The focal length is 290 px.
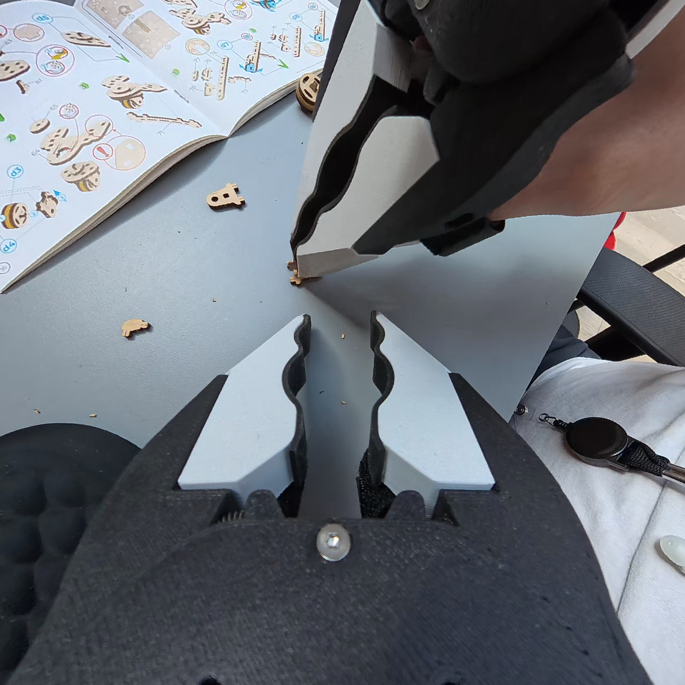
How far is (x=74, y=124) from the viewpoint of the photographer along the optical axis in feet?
0.526

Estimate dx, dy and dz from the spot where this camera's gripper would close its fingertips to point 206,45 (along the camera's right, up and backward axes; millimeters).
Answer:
(-90, 184, -39)

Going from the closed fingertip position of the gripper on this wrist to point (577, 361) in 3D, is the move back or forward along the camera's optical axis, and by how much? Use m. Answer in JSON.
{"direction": "forward", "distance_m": 0.142}

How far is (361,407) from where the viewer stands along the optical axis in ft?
0.506

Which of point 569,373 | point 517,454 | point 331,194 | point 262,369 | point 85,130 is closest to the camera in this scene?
point 517,454

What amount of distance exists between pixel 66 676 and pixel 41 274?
0.179m

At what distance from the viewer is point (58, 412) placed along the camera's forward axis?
13.3 centimetres

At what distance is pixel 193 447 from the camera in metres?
0.071

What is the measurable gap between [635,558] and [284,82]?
13.71 inches

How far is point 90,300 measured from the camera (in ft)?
0.485

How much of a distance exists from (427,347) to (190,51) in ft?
0.807

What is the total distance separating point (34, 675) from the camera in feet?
0.133

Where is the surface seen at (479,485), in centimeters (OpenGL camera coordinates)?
(3.0, -3.1, -6.3)

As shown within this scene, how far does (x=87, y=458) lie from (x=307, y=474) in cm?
9.1

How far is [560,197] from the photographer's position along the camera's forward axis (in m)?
0.089

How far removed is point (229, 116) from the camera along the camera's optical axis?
184mm

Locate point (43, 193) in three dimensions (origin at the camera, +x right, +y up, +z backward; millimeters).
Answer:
(-159, 79, -153)

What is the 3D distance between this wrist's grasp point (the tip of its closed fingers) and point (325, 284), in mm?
28

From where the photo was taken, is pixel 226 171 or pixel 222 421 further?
pixel 226 171

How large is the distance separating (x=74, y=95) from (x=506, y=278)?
0.279 meters

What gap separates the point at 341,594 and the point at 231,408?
53 millimetres

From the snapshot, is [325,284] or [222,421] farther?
[325,284]

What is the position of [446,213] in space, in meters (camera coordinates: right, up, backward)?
(0.026, 0.032, -0.072)

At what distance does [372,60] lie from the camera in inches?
3.37

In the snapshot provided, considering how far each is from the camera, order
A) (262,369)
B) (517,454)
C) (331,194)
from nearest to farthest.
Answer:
(517,454), (262,369), (331,194)

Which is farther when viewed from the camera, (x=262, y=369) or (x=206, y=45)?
(x=206, y=45)

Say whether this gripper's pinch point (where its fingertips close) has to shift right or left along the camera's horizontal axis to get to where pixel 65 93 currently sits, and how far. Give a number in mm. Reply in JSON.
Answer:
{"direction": "left", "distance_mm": 156}
